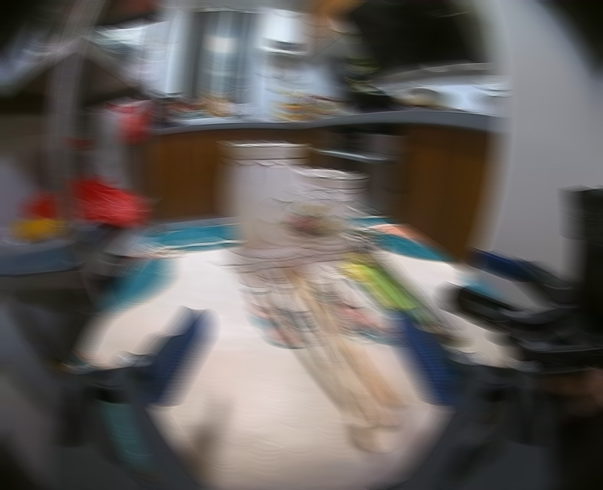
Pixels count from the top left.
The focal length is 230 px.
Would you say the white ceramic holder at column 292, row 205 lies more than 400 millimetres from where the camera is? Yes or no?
No
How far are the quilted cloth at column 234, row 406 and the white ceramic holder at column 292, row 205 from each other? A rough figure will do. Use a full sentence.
The estimated distance from the white ceramic holder at column 292, row 205 to the quilted cloth at column 234, row 406 is 205 millimetres.
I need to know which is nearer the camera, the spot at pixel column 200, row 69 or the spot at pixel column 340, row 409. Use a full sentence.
When the spot at pixel column 200, row 69 and the spot at pixel column 340, row 409 are compared by distance to the camera, the closer is the spot at pixel column 340, row 409.
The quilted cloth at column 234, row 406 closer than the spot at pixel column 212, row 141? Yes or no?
Yes
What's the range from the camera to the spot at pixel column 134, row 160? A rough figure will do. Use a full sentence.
The depth at the spot at pixel column 134, row 160 is 1247 millimetres.
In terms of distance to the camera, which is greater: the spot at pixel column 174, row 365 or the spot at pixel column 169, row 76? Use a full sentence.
Comparing the spot at pixel column 174, row 365 with the spot at pixel column 169, row 76, the object at greater depth is the spot at pixel column 169, row 76.
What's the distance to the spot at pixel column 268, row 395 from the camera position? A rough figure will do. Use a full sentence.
Along the camera's viewing axis, the spot at pixel column 268, row 395 is 118 millimetres out.
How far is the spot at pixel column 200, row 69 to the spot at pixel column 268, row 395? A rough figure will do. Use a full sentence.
The actual distance between the spot at pixel column 200, row 69 and the spot at pixel column 268, row 395 is close to 2520 millimetres.
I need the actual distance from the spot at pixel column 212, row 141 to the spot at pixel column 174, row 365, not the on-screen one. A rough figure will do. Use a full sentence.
The distance separating the spot at pixel column 212, row 141 and the spot at pixel column 174, row 365 is roughly 1640 millimetres.
